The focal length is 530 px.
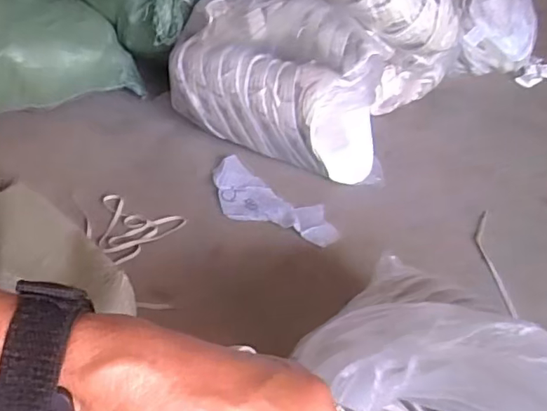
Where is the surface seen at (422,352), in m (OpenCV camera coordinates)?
(0.143, 0.140, 0.508)

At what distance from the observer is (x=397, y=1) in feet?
3.270

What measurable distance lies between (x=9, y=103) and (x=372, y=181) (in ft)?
2.611

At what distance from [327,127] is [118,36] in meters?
0.624

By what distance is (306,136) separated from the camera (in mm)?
1051

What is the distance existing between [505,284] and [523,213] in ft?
0.669

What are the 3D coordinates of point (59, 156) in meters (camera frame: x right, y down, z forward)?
(-0.435, -0.100, 1.078)

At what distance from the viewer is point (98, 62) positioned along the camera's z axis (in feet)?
3.989

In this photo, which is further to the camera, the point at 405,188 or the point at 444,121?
the point at 444,121

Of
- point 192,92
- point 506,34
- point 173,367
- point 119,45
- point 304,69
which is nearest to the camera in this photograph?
point 173,367

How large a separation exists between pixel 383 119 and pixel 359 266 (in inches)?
17.25

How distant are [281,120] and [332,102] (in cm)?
11.2

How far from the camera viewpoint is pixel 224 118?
1.134 meters

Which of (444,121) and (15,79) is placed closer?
(15,79)

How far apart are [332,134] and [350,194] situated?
129 mm

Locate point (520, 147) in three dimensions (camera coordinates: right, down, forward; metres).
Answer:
(0.545, -0.129, 1.170)

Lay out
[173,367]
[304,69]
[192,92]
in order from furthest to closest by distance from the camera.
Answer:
[192,92], [304,69], [173,367]

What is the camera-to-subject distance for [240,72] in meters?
1.081

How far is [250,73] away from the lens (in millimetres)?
1076

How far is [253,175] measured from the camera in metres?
1.113

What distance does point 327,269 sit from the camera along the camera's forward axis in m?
0.938

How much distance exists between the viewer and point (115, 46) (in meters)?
1.263

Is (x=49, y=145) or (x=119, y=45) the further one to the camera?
(x=119, y=45)
